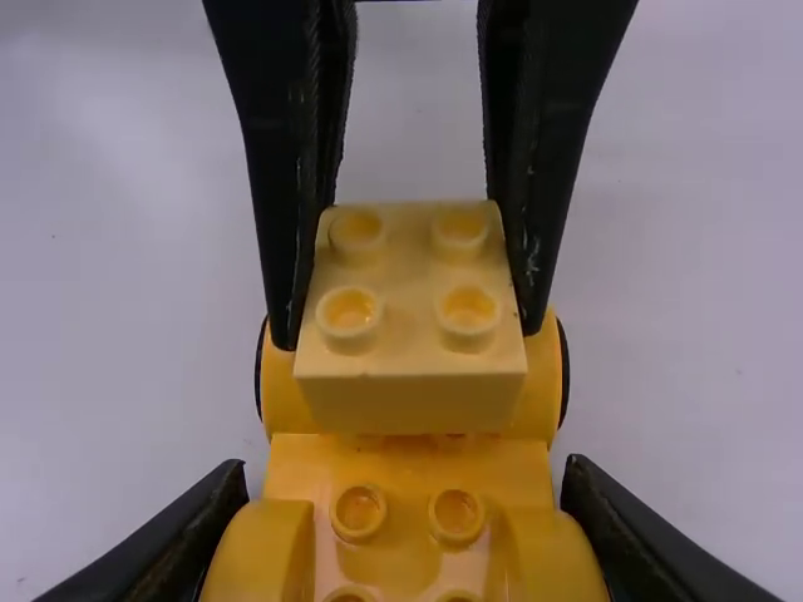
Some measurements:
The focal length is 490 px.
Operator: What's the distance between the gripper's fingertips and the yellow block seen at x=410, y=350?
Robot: Around 1.5 in, I'd say.
